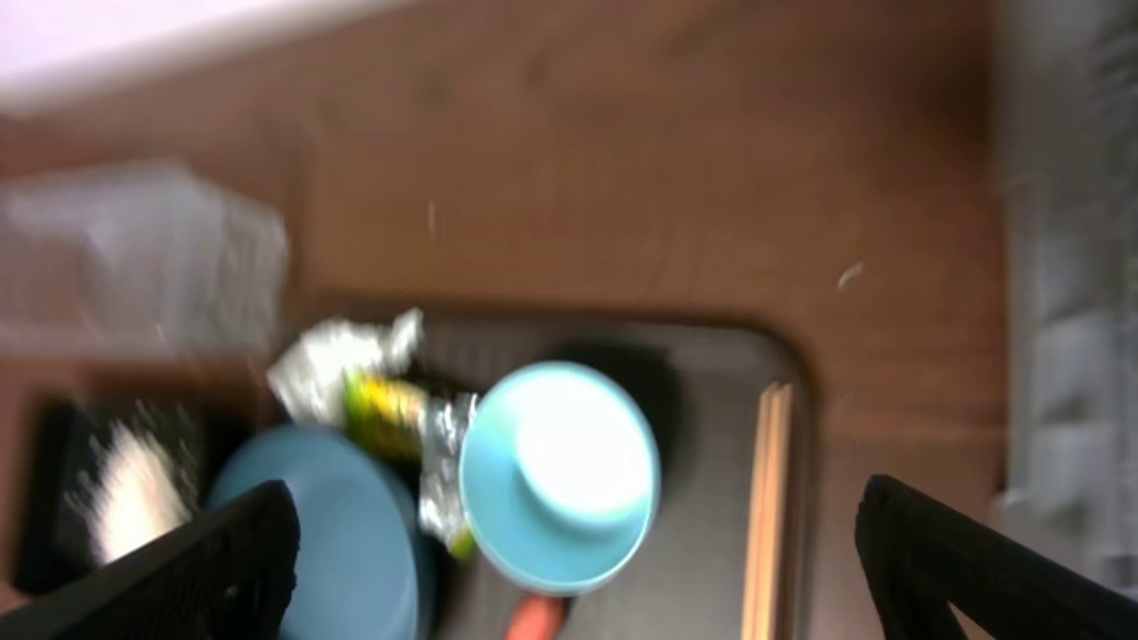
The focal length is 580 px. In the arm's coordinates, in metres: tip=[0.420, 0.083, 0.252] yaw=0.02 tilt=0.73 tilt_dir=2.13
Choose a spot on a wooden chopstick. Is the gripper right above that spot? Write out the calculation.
Wooden chopstick: pixel (772, 438)
Going straight down, the gripper lands at: (754, 454)
Offset right in the image ≈ 0.011 m
Offset up in the image ≈ 0.009 m
Image right, in the arm's axes = (cos(yaw), sin(yaw)) = (cos(0.02), sin(0.02)) = (1.000, 0.020)
Image up, in the arm's axes = (-sin(yaw), cos(yaw)) = (-0.020, 1.000)
Move = offset right * image right + offset up * image up = 0.011 * (1.000, 0.020) + 0.009 * (-0.020, 1.000) = (0.011, 0.009) m
New position = tip + move = (0.420, 0.083) + (0.011, 0.009) = (0.431, 0.092) m
Distance to move = sqrt(0.011^2 + 0.009^2) = 0.014 m
Lined up (within 0.02 m)? 0.014 < 0.02, so yes
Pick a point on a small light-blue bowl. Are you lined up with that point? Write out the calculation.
Small light-blue bowl: pixel (555, 553)
Going straight down, the gripper lands at: (754, 454)
Offset right in the image ≈ -0.113 m
Offset up in the image ≈ -0.060 m
Image right, in the arm's axes = (cos(yaw), sin(yaw)) = (cos(0.02), sin(0.02)) = (1.000, 0.020)
Image up, in the arm's axes = (-sin(yaw), cos(yaw)) = (-0.020, 1.000)
Move = offset right * image right + offset up * image up = -0.113 * (1.000, 0.020) + (-0.060) * (-0.020, 1.000) = (-0.112, -0.062) m
New position = tip + move = (0.420, 0.083) + (-0.112, -0.062) = (0.308, 0.021) m
Distance to move = sqrt((-0.112)^2 + (-0.062)^2) = 0.128 m
Lined up (within 0.02 m)? 0.128 >= 0.02, so no
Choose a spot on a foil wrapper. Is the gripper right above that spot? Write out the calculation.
Foil wrapper: pixel (342, 347)
Going straight down, the gripper lands at: (754, 454)
Offset right in the image ≈ -0.290 m
Offset up in the image ≈ 0.071 m
Image right, in the arm's axes = (cos(yaw), sin(yaw)) = (cos(0.02), sin(0.02)) = (1.000, 0.020)
Image up, in the arm's axes = (-sin(yaw), cos(yaw)) = (-0.020, 1.000)
Move = offset right * image right + offset up * image up = -0.290 * (1.000, 0.020) + 0.071 * (-0.020, 1.000) = (-0.291, 0.065) m
New position = tip + move = (0.420, 0.083) + (-0.291, 0.065) = (0.129, 0.148) m
Distance to move = sqrt((-0.291)^2 + 0.065^2) = 0.298 m
Lined up (within 0.02 m)? 0.298 >= 0.02, so no
